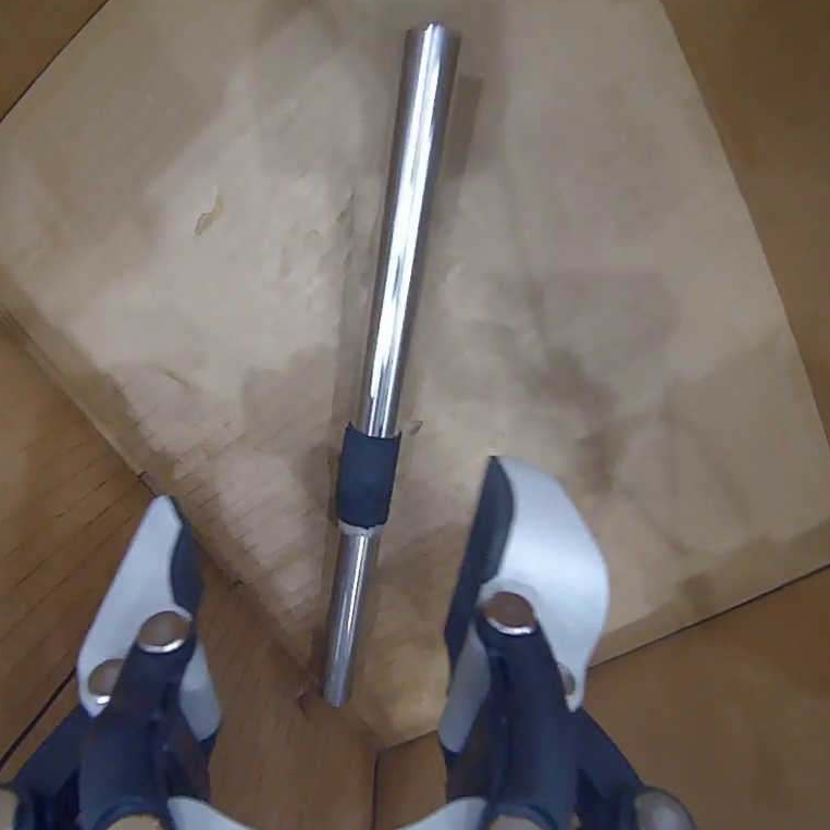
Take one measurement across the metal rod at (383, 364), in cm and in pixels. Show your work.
Actual size ~ 22.6 cm
Opposite edges: (330, 703), (437, 23)
Size in the image = sqrt((437 - 330)**2 + (703 - 23)**2) = 688 px
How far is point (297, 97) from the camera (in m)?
0.15
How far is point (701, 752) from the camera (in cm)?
17.5
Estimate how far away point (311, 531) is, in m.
0.21
